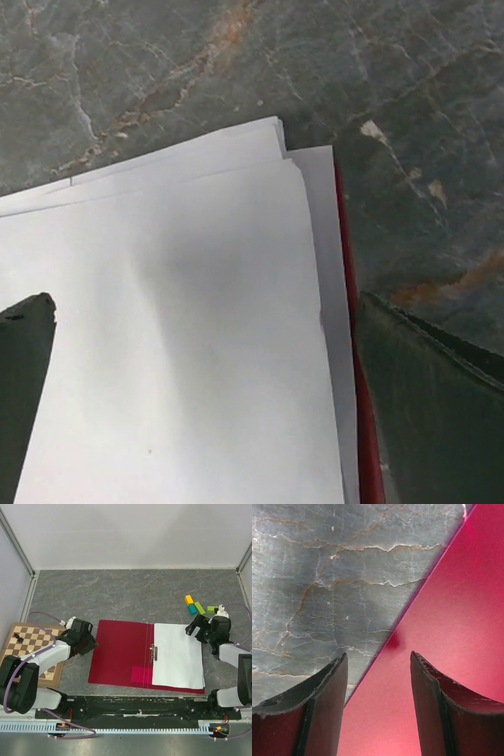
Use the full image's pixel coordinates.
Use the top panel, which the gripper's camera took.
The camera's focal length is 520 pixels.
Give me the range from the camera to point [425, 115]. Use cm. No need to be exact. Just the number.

15

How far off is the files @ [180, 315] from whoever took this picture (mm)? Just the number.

176

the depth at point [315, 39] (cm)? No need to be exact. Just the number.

16

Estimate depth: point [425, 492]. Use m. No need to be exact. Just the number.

0.11

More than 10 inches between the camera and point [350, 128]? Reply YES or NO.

NO.

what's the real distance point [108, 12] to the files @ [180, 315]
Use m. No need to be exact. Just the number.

0.11

